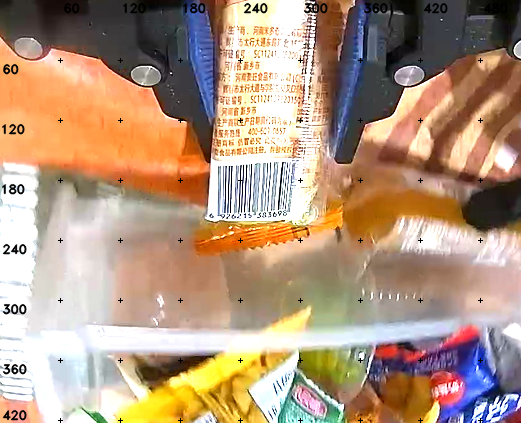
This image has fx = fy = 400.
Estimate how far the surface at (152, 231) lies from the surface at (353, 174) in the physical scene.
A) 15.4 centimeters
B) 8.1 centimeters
B
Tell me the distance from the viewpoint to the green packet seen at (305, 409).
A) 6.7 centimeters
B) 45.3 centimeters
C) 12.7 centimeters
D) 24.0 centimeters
C
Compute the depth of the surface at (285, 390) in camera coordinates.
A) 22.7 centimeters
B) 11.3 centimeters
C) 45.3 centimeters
B
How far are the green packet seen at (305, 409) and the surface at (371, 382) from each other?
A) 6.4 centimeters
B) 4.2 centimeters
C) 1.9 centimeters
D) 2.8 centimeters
A
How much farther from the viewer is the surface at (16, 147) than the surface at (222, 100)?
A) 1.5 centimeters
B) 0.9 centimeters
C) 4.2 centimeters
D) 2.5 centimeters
D
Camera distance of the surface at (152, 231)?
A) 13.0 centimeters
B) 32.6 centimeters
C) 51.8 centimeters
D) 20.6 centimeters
A
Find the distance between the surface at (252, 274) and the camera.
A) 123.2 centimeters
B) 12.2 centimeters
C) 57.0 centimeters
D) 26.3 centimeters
B
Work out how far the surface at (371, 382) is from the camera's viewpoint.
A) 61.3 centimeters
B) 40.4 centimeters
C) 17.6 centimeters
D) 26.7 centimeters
C
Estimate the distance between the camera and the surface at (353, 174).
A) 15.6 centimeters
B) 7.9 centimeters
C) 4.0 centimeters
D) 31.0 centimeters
A
